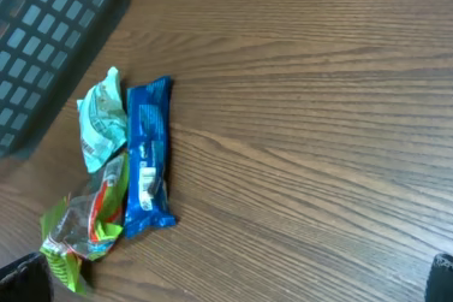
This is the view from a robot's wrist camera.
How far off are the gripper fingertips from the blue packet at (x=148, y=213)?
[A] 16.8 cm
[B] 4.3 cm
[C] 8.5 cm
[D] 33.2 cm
D
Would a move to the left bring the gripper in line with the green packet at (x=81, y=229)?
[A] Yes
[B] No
A
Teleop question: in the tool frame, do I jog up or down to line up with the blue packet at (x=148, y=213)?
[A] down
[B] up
A
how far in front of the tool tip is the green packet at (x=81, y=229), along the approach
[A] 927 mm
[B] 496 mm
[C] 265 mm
C
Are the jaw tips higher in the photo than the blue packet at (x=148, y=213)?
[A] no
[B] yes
A
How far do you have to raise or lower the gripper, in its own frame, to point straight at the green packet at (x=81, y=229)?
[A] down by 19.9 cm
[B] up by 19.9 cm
A
